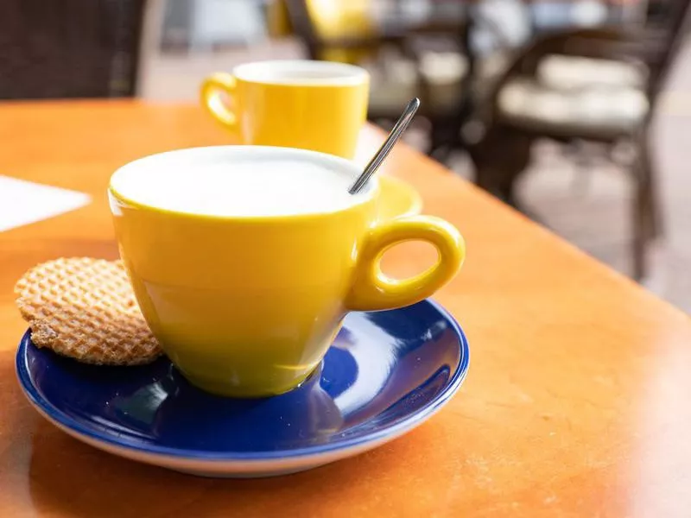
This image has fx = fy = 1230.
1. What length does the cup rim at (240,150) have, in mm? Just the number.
97
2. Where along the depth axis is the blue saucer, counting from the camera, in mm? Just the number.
414
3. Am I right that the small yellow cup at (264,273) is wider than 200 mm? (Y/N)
N.
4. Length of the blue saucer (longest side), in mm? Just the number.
142
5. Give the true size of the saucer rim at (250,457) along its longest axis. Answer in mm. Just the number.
130
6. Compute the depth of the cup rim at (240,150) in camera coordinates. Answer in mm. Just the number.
467
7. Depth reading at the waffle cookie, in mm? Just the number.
454
